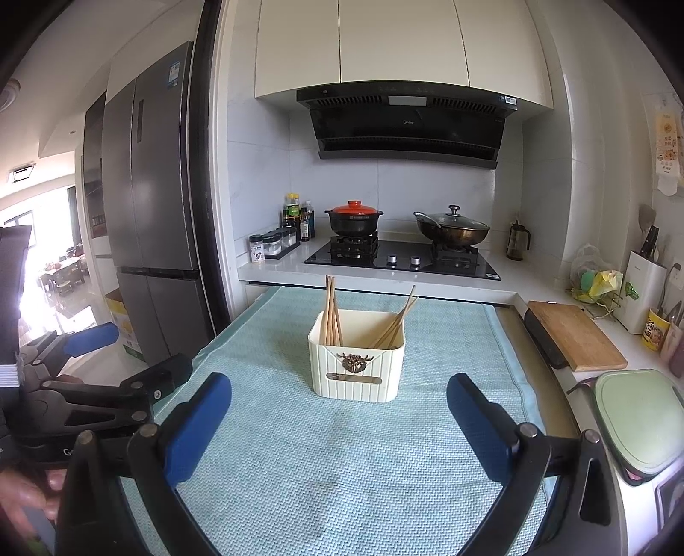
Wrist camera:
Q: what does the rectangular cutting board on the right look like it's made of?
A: wood
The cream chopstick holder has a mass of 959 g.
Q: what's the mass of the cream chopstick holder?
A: 959 g
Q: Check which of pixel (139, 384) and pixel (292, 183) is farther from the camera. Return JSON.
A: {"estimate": "pixel (292, 183)"}
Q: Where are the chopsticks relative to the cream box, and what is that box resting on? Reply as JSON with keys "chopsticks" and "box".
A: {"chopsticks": "in the cream box", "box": "on the blue-green cloth"}
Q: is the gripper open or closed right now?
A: open
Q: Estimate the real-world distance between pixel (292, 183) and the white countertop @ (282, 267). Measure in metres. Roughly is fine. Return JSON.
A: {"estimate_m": 0.65}
